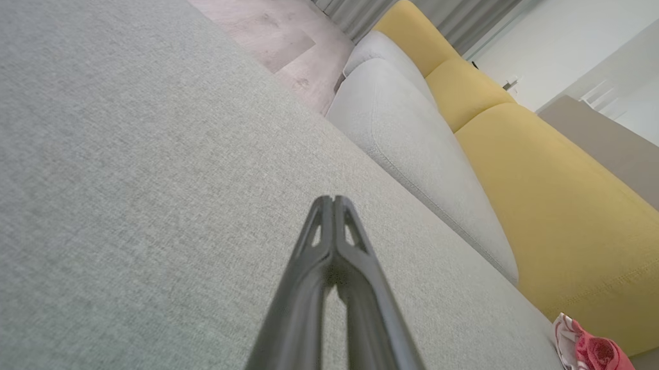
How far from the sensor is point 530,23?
255.0 cm

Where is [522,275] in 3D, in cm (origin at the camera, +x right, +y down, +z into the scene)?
(50.8, 24.0, 81.8)

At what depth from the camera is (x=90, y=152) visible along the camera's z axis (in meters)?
0.150

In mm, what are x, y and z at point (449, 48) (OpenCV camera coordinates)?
(1000, -1144, 2590)

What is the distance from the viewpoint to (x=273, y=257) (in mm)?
187

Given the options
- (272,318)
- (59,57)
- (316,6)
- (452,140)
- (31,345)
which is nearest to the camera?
(272,318)

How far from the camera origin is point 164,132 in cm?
19.0

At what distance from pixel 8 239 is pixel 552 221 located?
41.38 inches

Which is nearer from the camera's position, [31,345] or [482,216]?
[31,345]

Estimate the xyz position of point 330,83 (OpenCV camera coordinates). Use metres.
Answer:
(0.005, -0.605, 1.856)

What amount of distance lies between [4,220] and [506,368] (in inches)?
14.89

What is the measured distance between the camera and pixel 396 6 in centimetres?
254.1

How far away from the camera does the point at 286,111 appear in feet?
1.082

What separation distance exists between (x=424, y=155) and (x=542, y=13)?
2.703 metres

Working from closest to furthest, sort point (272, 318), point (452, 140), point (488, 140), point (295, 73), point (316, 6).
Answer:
point (272, 318) → point (452, 140) → point (488, 140) → point (295, 73) → point (316, 6)

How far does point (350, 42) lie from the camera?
10.568ft

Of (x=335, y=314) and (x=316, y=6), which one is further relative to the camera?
(x=316, y=6)

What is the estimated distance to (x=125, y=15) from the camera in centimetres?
24.6

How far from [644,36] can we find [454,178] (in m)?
1.643

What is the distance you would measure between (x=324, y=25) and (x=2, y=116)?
309.5 cm

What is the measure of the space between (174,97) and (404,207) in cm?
27.5

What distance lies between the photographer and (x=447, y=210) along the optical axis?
2.186 ft

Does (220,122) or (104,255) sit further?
(220,122)
